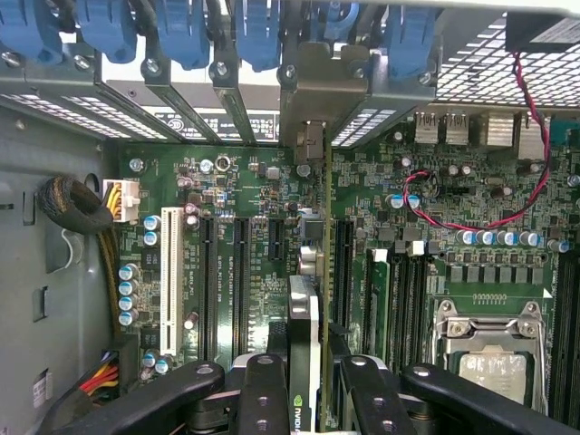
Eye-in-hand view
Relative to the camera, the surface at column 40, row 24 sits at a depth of 92 millimeters.
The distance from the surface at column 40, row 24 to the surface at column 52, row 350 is 142 millimeters.
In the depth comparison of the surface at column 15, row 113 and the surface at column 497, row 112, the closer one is the surface at column 15, row 113.
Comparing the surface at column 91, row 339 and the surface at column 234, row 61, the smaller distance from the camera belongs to the surface at column 234, row 61.
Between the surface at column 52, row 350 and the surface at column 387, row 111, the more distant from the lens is the surface at column 52, row 350.
